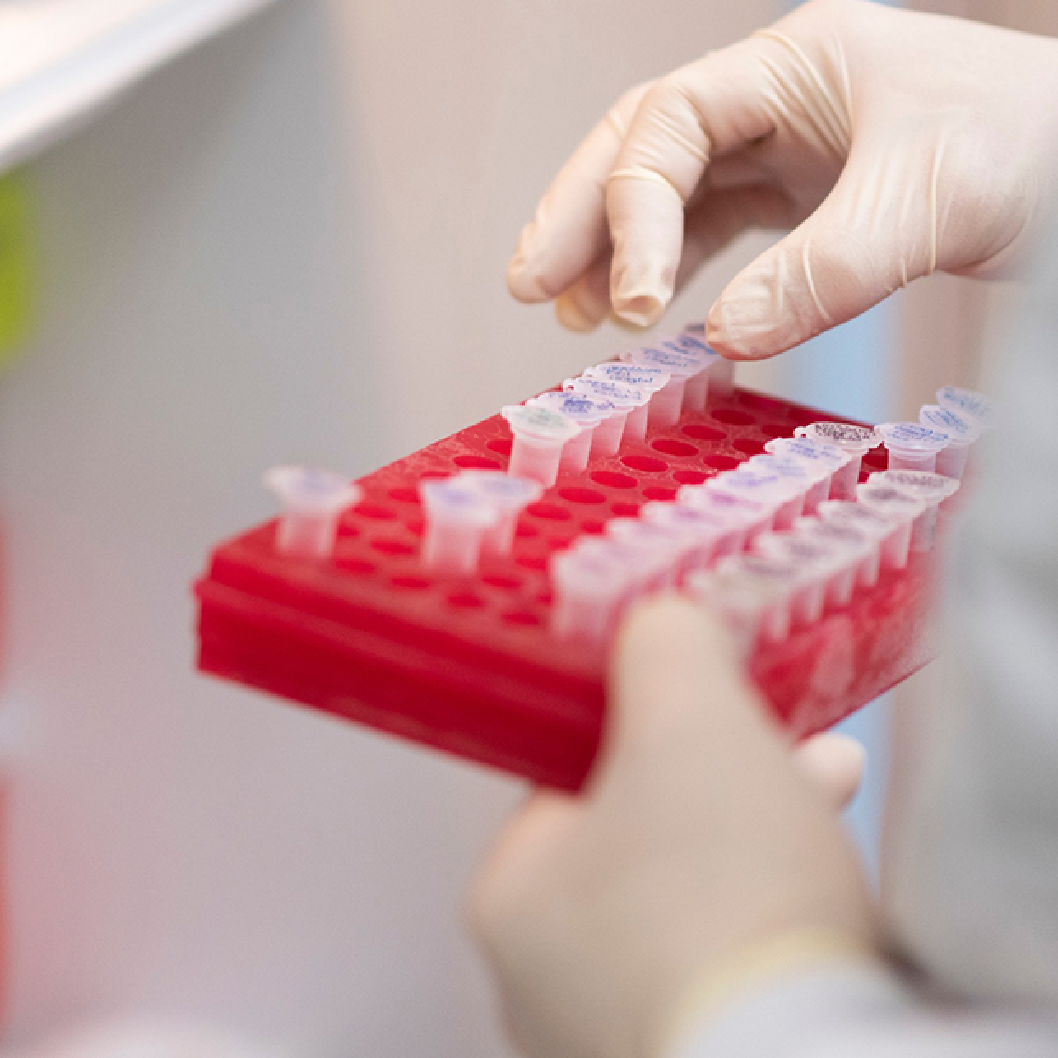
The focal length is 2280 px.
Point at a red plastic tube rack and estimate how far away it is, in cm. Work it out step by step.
Position in the image: (502, 611)
Endpoints: (201, 627), (923, 586)
Apparent size = √((923 - 201)² + (627 - 586)²) = 723 px
True size ≈ 13.0 cm
Distance from the camera = focal length × true size / apparent size = 2280 × 13.0 / 723 = 41.0 cm
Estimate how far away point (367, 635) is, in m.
0.403
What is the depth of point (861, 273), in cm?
52.0
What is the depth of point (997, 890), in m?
0.353
